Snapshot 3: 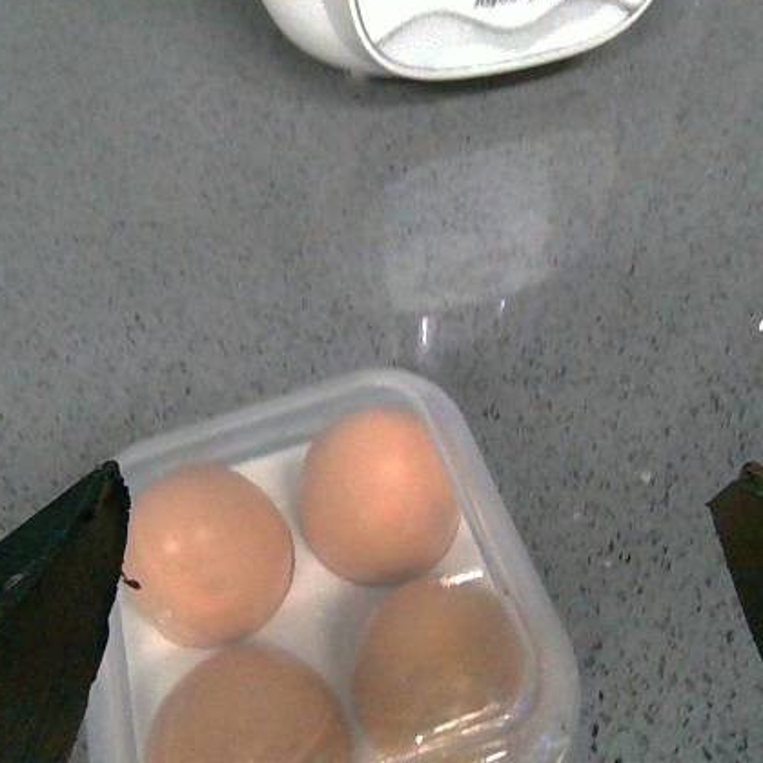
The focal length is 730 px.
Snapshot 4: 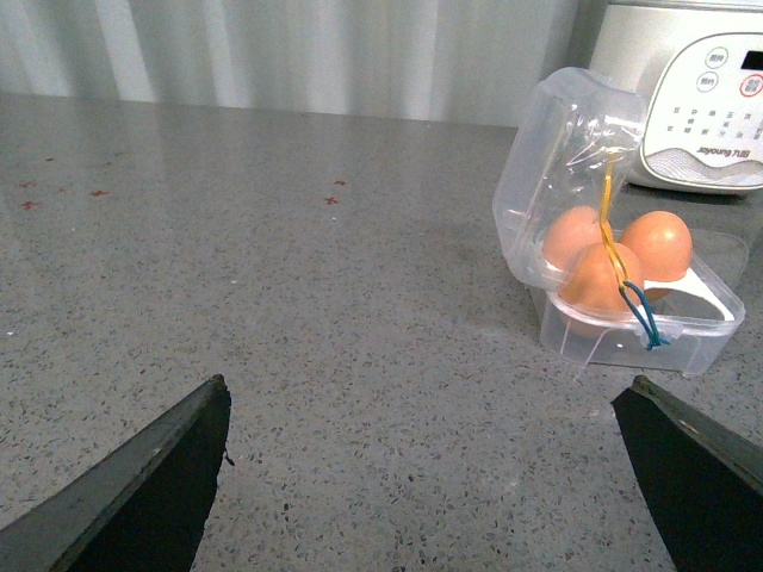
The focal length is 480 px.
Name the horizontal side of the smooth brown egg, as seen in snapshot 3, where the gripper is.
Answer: right
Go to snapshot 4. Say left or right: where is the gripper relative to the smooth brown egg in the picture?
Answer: left
